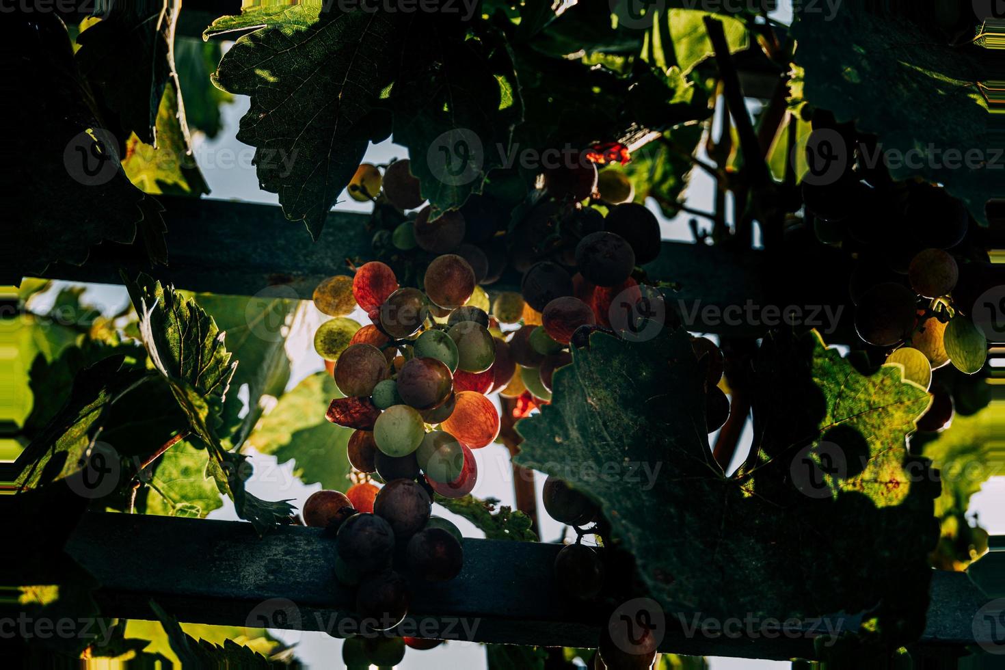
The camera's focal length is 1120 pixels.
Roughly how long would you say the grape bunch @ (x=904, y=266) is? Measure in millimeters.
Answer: At its longest, the grape bunch @ (x=904, y=266) measures roughly 106 mm.
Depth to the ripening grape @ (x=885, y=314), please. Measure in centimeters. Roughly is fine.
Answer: In camera coordinates, the ripening grape @ (x=885, y=314) has a depth of 36 cm.
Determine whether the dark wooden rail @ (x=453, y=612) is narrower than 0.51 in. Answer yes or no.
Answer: no
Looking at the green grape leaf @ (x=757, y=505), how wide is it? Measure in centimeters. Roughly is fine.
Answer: Side to side, the width of the green grape leaf @ (x=757, y=505) is about 11 cm.
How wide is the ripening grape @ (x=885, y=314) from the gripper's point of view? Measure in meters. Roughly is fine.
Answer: Side to side, the width of the ripening grape @ (x=885, y=314) is about 0.02 m.
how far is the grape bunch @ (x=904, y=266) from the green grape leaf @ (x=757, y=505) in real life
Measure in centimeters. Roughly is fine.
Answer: The green grape leaf @ (x=757, y=505) and the grape bunch @ (x=904, y=266) are 11 cm apart.
